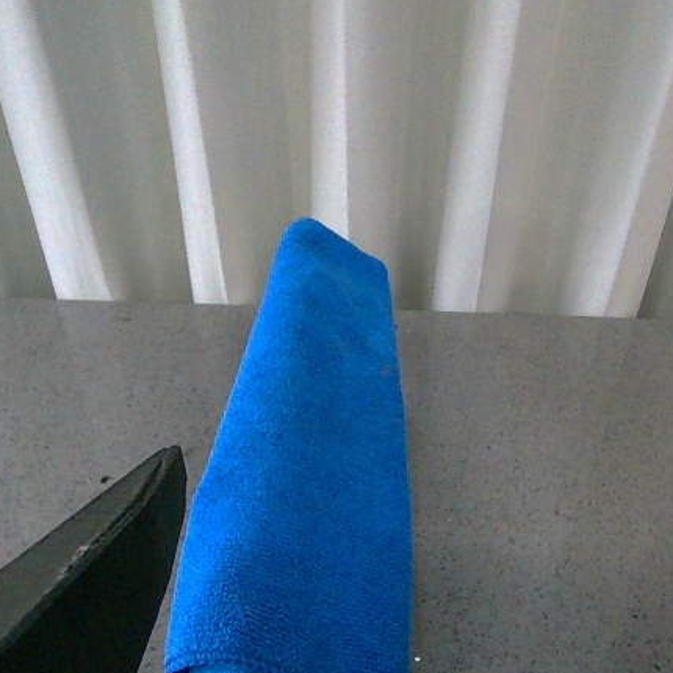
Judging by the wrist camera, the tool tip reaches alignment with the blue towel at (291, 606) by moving down.
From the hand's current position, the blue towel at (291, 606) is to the left.
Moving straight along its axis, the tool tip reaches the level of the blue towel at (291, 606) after 7.8 cm.
